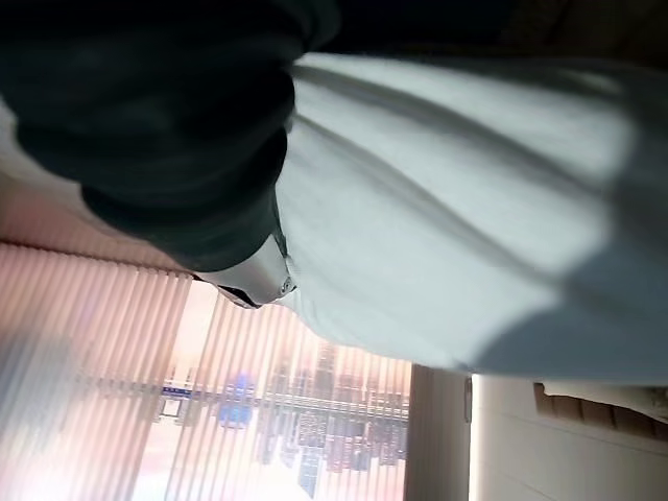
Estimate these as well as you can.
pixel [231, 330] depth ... 1.59 metres
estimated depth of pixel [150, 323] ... 1.53 metres
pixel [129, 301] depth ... 1.54 metres
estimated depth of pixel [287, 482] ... 1.50 metres
